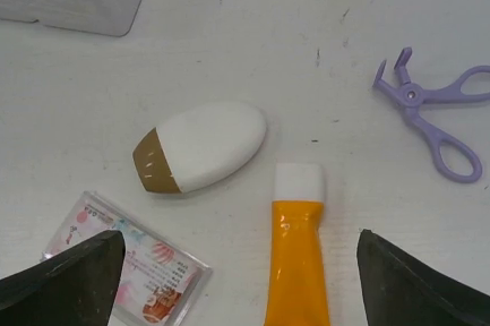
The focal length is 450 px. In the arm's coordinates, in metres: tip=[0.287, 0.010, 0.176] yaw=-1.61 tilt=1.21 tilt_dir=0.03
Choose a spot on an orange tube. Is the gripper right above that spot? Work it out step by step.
Orange tube: pixel (300, 267)
Going straight down, the gripper lands at: (290, 289)
Gap right in the picture ≈ 0.007 m
Gap up in the picture ≈ 0.013 m
Picture right, in the arm's axes = (cos(yaw), sin(yaw)) = (cos(-1.61), sin(-1.61)) = (-0.039, -0.999)
Picture up, in the arm's axes = (-sin(yaw), cos(yaw)) = (0.999, -0.039)
Move = gap right × picture right + gap up × picture up = 0.007 × (-0.039, -0.999) + 0.013 × (0.999, -0.039) = (0.013, -0.007) m
Goal = tip + move = (0.287, 0.010) + (0.013, -0.007) = (0.300, 0.003) m
Length of the move = √(0.013² + (-0.007)²) = 0.015 m
Lined up (within 0.02 m)? 0.015 < 0.02, so yes
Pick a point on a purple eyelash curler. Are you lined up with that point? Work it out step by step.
Purple eyelash curler: pixel (412, 95)
Going straight down, the gripper lands at: (290, 289)
Gap right in the picture ≈ 0.088 m
Gap up in the picture ≈ 0.132 m
Picture right, in the arm's axes = (cos(yaw), sin(yaw)) = (cos(-1.61), sin(-1.61)) = (-0.039, -0.999)
Picture up, in the arm's axes = (-sin(yaw), cos(yaw)) = (0.999, -0.039)
Move = gap right × picture right + gap up × picture up = 0.088 × (-0.039, -0.999) + 0.132 × (0.999, -0.039) = (0.128, -0.093) m
Goal = tip + move = (0.287, 0.010) + (0.128, -0.093) = (0.415, -0.083) m
Length of the move = √(0.128² + (-0.093)²) = 0.158 m
Lined up (within 0.02 m)? 0.158 ≥ 0.02, so no
